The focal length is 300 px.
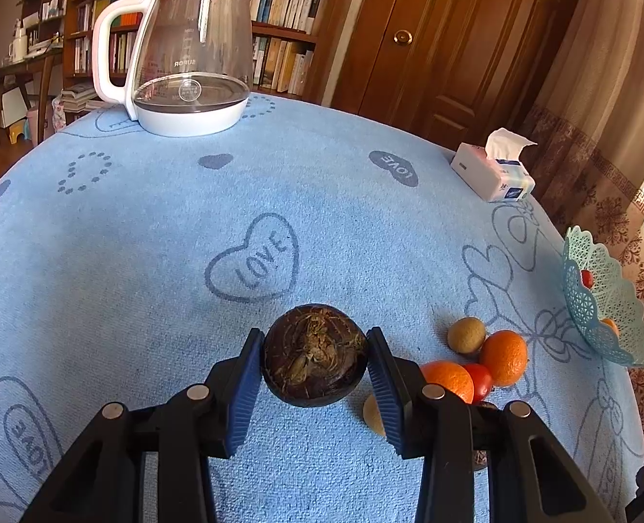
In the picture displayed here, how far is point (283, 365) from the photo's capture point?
9.8cm

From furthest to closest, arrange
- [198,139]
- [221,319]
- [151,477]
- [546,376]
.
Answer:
[198,139], [546,376], [221,319], [151,477]

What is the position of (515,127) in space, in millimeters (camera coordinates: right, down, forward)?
(837, -572, 987)

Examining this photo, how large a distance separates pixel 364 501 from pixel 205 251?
0.176 metres

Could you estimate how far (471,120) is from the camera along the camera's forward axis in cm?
105.1

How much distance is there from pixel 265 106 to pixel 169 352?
35.9 centimetres

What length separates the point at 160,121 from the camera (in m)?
0.259

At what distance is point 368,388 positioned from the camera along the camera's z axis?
0.510ft

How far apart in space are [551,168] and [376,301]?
0.938m

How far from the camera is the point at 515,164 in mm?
375

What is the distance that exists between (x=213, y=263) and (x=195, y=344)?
5.7 cm

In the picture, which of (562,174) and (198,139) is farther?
(562,174)

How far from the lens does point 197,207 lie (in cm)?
20.9

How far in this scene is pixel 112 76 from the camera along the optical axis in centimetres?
105.1

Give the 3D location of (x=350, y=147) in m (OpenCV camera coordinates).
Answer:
(0.036, -0.142, 0.351)

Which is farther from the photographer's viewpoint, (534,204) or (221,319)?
(534,204)

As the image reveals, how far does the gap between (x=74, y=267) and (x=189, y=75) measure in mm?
220

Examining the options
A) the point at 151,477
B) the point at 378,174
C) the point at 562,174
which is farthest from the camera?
the point at 562,174

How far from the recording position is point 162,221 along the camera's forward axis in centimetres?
19.1

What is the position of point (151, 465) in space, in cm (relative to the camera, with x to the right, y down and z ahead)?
(-7.5, 9.0, 9.2)

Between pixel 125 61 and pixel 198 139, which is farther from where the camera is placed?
pixel 125 61

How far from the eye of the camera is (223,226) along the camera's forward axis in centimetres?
20.5

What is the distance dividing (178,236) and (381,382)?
162 millimetres
